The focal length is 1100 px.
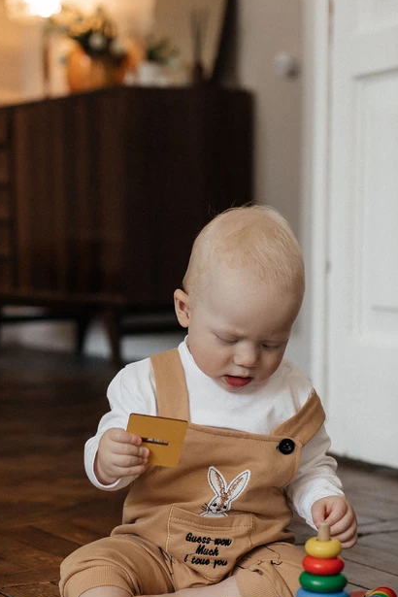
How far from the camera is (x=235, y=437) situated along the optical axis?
1.36 metres

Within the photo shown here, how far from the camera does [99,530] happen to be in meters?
1.84

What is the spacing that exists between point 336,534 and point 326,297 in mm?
1330

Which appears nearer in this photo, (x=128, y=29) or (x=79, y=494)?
(x=79, y=494)

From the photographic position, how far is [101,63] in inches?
174

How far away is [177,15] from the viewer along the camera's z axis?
4280 millimetres

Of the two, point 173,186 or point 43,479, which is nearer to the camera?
point 43,479

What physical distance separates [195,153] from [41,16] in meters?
1.50

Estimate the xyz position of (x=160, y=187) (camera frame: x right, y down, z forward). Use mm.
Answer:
(-139, -399, 4008)

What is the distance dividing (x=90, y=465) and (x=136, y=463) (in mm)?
106

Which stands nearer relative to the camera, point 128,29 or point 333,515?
point 333,515

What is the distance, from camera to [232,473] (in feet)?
4.49

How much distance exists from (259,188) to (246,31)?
0.56 m

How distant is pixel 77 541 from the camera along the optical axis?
1.76 m

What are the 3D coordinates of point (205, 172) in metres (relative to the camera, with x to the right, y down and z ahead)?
(0.02, -0.46, 4.03)

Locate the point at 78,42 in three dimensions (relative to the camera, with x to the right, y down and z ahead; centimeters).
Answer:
(-48, -102, 443)

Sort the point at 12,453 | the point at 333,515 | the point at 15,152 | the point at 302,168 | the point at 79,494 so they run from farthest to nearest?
the point at 15,152, the point at 302,168, the point at 12,453, the point at 79,494, the point at 333,515

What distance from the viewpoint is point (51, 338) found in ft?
18.0

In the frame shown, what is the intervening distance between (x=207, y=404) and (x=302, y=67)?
258 centimetres

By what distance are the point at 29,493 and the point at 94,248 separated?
2.10m

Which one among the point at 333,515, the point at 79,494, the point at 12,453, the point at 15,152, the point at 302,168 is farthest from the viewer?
the point at 15,152

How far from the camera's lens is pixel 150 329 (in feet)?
14.0

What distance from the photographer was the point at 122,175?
398 cm
